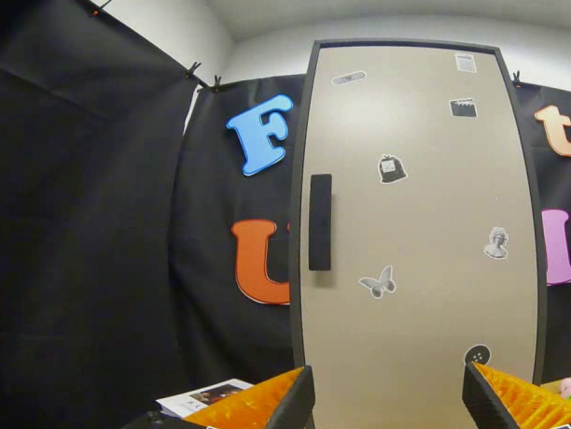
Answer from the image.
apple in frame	nope
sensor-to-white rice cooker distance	not in the image
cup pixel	not in the image
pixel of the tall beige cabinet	column 416, row 243
